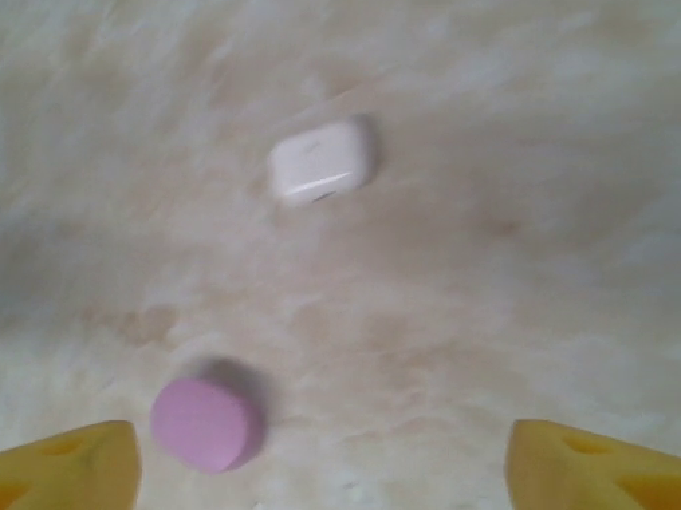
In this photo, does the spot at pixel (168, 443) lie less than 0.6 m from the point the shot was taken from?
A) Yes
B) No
A)
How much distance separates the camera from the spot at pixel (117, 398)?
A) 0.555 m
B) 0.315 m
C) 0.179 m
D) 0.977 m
B)
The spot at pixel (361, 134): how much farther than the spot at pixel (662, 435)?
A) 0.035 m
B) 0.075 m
B)
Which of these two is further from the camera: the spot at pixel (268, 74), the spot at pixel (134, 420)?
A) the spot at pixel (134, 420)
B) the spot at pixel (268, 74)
B)
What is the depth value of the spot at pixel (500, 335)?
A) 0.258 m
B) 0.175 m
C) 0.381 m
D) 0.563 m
A)
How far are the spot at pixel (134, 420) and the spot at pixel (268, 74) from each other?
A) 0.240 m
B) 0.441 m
A)
